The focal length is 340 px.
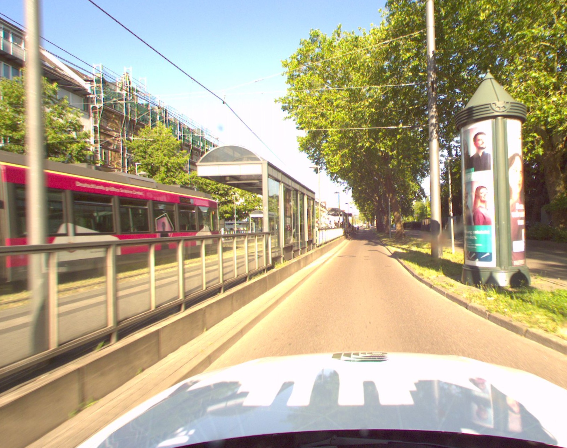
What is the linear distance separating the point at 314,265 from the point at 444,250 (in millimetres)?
7730

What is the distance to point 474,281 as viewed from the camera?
740 centimetres

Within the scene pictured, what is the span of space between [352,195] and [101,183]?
64024mm

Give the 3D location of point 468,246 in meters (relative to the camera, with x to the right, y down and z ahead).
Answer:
(4.63, 0.55, 7.73)

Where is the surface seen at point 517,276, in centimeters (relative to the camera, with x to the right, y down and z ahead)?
(491, 110, 628)

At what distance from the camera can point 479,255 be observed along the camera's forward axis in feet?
24.2

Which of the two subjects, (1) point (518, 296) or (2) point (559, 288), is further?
(2) point (559, 288)

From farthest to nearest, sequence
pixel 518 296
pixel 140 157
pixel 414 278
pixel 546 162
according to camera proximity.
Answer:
pixel 140 157, pixel 546 162, pixel 414 278, pixel 518 296

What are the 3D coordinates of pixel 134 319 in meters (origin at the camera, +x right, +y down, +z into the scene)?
(-1.45, 0.96, 3.88)

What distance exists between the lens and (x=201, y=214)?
59.9 feet

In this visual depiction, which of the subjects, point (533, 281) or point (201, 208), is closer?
point (533, 281)

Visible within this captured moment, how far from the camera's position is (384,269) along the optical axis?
11.9 meters

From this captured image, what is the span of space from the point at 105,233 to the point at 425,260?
11.3 metres

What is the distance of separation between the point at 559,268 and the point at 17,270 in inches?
554

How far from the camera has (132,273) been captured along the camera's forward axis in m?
12.3

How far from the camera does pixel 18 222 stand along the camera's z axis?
9.58 m

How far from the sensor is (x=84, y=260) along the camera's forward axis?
11271mm

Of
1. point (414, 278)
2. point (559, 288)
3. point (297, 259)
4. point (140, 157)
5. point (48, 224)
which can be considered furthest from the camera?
point (140, 157)

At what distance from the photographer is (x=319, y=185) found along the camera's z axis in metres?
19.6

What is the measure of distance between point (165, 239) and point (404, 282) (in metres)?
6.67

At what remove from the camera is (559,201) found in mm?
12668

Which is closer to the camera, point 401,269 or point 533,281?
point 533,281

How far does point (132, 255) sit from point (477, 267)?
1130 cm
